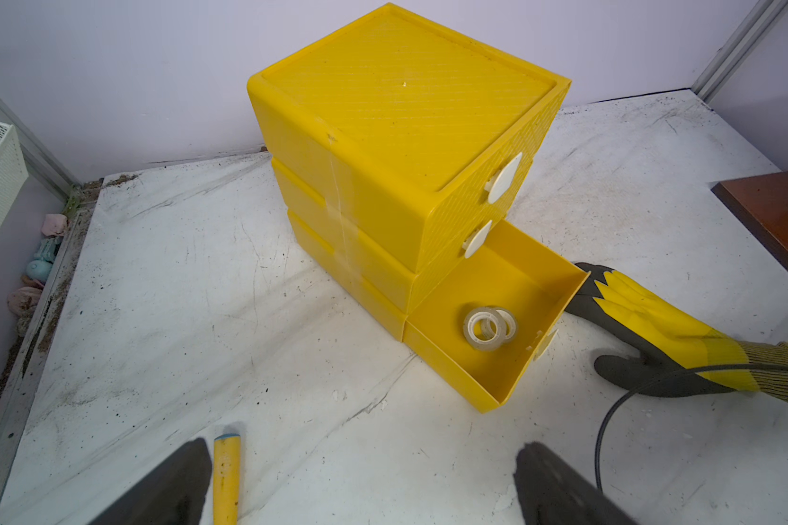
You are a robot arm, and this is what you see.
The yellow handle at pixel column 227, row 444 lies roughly 284 millimeters from the fingertips.
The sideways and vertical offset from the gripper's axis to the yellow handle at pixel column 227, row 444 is 139 millimeters left and 194 millimeters down.
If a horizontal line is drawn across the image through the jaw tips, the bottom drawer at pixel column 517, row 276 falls above it.
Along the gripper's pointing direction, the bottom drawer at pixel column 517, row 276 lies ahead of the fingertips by 322 millimeters.
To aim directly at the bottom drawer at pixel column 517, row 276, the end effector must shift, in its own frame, down.
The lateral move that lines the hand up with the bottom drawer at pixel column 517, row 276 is 203 millimeters right.
